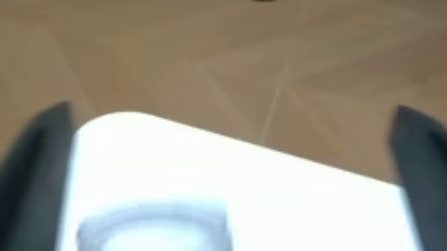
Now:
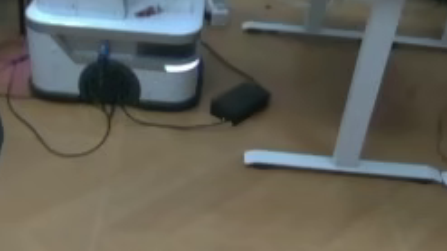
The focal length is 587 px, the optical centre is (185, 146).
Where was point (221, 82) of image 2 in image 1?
out of view
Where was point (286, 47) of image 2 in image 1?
out of view
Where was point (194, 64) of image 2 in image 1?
out of view
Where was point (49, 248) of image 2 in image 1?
[230, 94]
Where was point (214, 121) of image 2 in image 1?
out of view
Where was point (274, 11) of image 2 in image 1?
out of view
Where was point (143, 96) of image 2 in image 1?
out of view
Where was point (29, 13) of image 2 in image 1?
out of view
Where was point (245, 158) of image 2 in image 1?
out of view
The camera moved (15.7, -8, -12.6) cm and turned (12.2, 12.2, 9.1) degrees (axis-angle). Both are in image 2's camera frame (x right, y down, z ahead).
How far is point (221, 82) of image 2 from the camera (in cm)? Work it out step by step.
In image 1: out of view, so can't triangulate
Depth ~ 214.9 cm
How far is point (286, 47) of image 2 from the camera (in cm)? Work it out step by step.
In image 1: out of view, so can't triangulate
Depth ~ 241.1 cm
